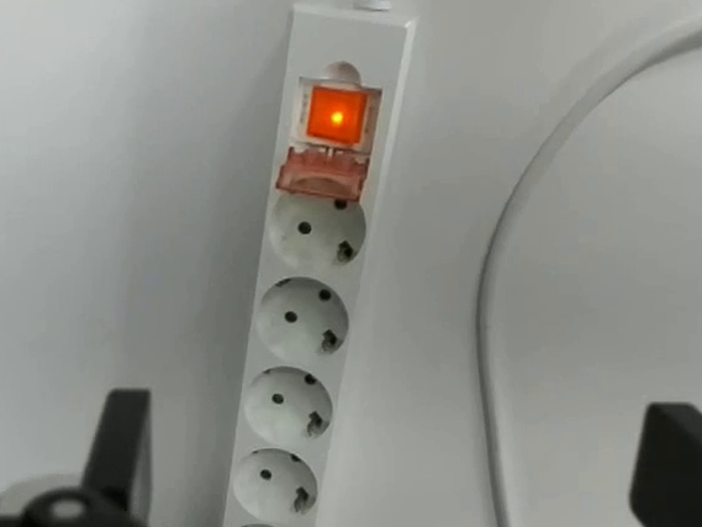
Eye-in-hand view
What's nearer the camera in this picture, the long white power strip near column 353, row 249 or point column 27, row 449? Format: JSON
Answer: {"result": "long white power strip near column 353, row 249"}
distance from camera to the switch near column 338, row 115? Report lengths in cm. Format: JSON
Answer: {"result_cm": 35.5}
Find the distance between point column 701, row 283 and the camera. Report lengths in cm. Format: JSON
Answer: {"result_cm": 40.5}
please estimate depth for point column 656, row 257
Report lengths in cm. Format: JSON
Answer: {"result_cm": 40.3}
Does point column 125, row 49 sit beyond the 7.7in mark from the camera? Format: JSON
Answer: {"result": true}
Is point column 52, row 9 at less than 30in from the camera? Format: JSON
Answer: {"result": true}
